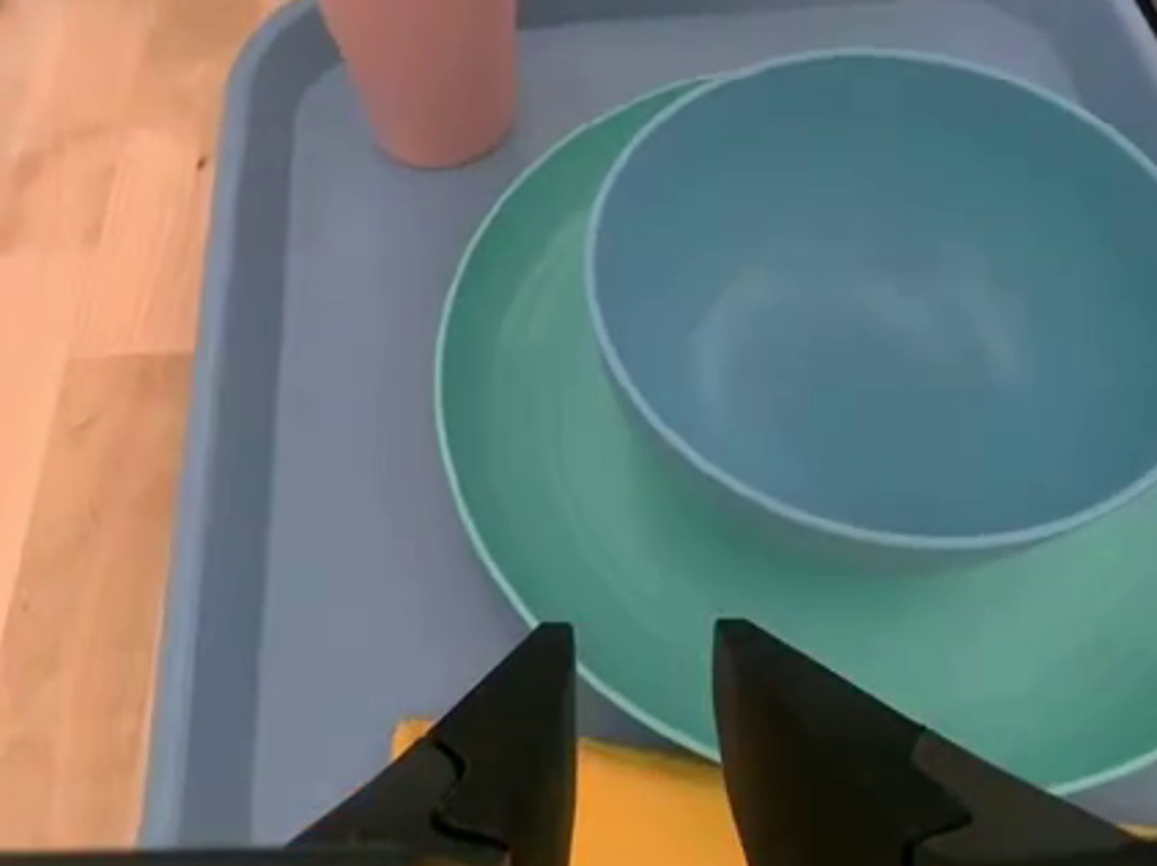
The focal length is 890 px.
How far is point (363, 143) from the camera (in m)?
0.348
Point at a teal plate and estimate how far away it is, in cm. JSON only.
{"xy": [1073, 650], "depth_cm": 24.5}
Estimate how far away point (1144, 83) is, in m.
0.319
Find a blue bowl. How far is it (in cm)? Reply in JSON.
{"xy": [908, 297], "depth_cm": 27.5}
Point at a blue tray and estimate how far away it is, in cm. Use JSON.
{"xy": [341, 620], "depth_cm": 26.2}
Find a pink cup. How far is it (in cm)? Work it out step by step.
Position in the image: (426, 42)
Opposite edges: (352, 79), (514, 79)
Apparent size = 514 - 352 = 162 px
Actual size: about 5.9 cm
Distance = focal length * actual size / apparent size = 890 * 5.9 / 162 = 32.4 cm
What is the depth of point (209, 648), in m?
0.248
